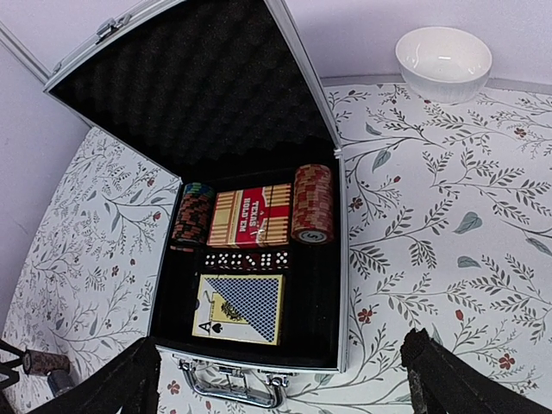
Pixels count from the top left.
Relative to where the hand is now, is the white bowl at (445, 62) left or right?
[1] right
[2] left
1
offset fingertips→the metal handle at (271, 400), gripper frame, all three axes
[1] 1 cm left, 17 cm down and 7 cm forward
[2] 1 cm left, 17 cm up and 7 cm forward
1
How far must the jaws travel forward to reach the level of the white bowl at (445, 62)?
[1] 45 cm
[2] 28 cm
[3] 18 cm
[4] 11 cm
2
From the wrist camera's point of view, how high or low is the white bowl at (445, 62) relative to the gripper's aim?
[1] 12 cm down
[2] 12 cm up
2
